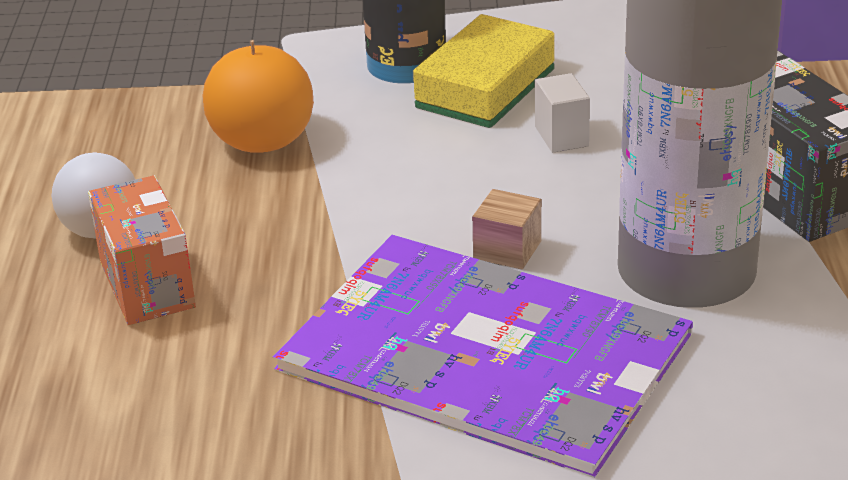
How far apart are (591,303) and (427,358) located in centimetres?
11.2

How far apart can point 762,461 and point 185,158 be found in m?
0.489

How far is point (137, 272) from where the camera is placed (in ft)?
3.393

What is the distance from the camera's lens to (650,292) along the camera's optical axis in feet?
3.448

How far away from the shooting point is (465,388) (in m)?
0.975

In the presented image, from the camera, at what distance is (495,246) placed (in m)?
1.083

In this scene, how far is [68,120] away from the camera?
49.71 inches

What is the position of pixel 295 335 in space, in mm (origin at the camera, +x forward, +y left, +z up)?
(1021, 77, -58)

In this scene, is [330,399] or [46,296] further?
[46,296]

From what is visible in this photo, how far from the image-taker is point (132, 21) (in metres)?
3.314

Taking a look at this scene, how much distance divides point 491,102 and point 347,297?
0.235m

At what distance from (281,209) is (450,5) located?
2216 mm

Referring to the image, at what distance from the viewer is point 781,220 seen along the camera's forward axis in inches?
43.99

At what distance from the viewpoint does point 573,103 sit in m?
1.180

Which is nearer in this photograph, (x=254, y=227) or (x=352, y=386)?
(x=352, y=386)

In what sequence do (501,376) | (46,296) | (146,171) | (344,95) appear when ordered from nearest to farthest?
(501,376), (46,296), (146,171), (344,95)

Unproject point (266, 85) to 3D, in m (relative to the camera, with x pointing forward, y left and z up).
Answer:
(1.169, 0.109, 0.107)
